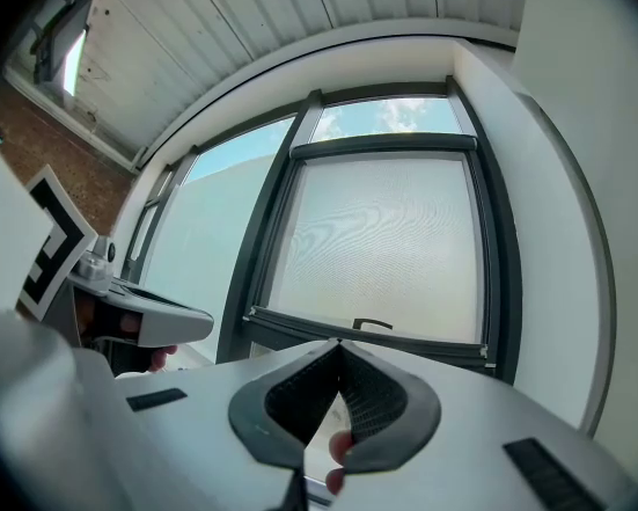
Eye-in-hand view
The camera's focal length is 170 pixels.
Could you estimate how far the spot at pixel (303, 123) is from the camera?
880 millimetres or so.
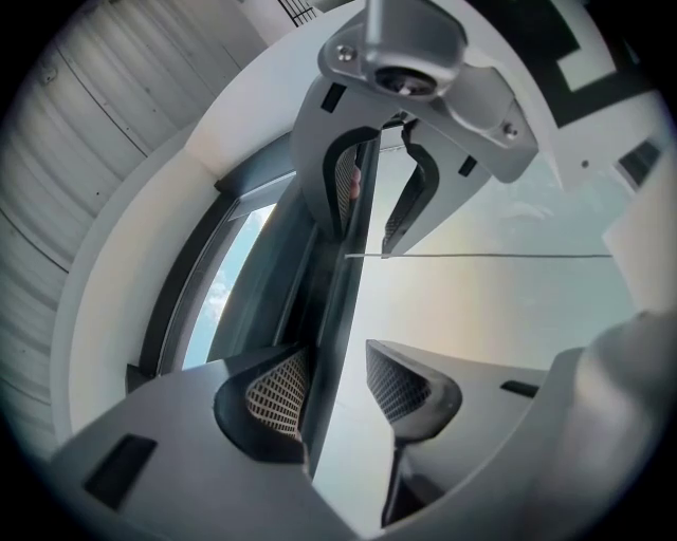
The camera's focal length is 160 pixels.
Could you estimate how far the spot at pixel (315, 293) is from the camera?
126 millimetres or so.
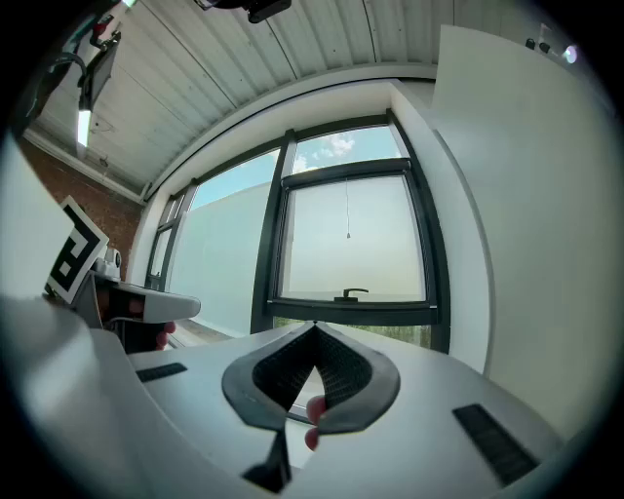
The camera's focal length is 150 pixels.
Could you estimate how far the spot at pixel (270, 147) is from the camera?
1305 millimetres or so.
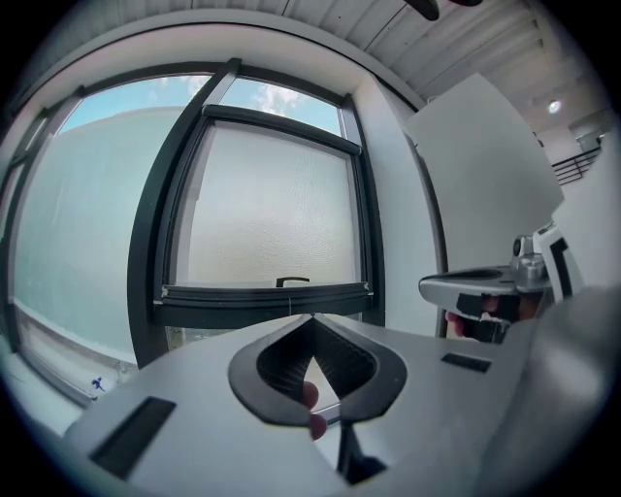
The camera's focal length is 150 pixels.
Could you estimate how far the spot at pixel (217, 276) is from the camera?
468 millimetres or so.
